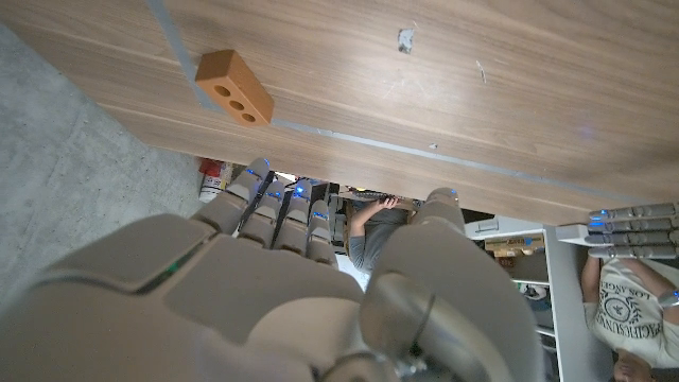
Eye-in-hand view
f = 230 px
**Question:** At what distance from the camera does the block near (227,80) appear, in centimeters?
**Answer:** Close to 30.8 centimeters.

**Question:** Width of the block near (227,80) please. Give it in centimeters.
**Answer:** 6.5 centimeters, roughly.

